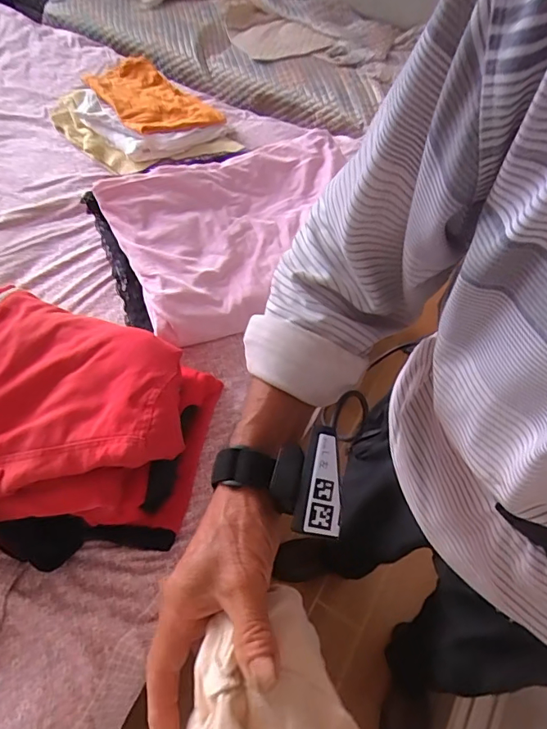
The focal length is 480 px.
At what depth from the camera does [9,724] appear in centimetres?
57.2

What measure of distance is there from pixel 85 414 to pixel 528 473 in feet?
1.65

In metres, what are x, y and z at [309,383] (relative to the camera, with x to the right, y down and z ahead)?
(0.026, 0.014, 0.349)

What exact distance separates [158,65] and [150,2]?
0.17 metres

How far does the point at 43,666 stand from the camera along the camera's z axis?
1.975 feet

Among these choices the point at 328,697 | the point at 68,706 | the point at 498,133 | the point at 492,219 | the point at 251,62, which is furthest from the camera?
the point at 251,62

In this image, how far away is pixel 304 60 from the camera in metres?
1.54

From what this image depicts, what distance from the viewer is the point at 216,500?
1.063 feet

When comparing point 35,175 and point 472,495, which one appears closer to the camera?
point 472,495

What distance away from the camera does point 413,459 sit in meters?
0.44

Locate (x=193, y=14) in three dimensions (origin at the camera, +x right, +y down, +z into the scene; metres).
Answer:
(-0.257, -1.129, 1.555)

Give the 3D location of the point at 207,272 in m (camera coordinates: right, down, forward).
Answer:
(-0.114, -0.160, 0.836)

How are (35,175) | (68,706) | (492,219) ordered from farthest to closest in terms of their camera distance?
(35,175) > (68,706) > (492,219)

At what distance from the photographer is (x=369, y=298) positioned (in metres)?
0.35

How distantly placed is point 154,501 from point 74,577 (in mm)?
142

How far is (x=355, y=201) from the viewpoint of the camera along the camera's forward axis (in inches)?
11.80

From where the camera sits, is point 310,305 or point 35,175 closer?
point 310,305

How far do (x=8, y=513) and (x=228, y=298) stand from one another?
0.45 m

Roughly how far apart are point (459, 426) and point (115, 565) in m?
0.54

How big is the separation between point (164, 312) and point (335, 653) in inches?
35.07

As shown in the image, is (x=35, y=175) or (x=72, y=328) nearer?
(x=72, y=328)

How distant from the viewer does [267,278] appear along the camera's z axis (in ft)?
2.85

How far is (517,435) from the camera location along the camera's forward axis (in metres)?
0.29
